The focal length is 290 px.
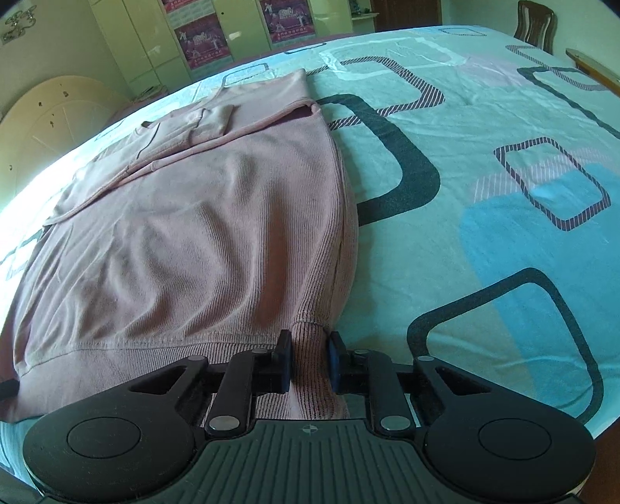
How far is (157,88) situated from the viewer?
2096 mm

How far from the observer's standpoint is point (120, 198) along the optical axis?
334 millimetres

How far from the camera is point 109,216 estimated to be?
1.022 feet

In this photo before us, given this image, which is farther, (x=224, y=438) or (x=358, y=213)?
(x=358, y=213)

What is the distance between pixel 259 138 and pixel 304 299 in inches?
10.02

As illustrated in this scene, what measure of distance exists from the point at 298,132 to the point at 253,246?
0.548 ft

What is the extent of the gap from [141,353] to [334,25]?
2.870 m

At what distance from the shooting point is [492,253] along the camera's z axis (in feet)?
0.563

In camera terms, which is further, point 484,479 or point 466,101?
point 466,101

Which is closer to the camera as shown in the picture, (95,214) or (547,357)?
(547,357)

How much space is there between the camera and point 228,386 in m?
0.071

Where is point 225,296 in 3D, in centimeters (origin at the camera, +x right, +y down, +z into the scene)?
(-5.8, 3.0, 19.2)

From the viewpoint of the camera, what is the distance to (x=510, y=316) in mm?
143

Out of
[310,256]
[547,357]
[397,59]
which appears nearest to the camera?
[547,357]

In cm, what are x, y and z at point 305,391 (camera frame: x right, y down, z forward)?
(-0.2, 5.8, 11.2)

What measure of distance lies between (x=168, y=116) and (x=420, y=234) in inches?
20.70

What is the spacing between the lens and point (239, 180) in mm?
275

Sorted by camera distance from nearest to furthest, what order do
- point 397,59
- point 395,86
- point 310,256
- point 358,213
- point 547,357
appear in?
point 547,357, point 310,256, point 358,213, point 395,86, point 397,59

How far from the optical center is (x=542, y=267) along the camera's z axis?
0.154 metres

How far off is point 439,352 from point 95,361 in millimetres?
251

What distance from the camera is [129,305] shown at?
0.207 meters

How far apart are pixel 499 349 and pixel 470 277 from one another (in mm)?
50

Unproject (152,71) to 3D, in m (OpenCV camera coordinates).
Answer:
(-1.442, -1.695, 2.035)
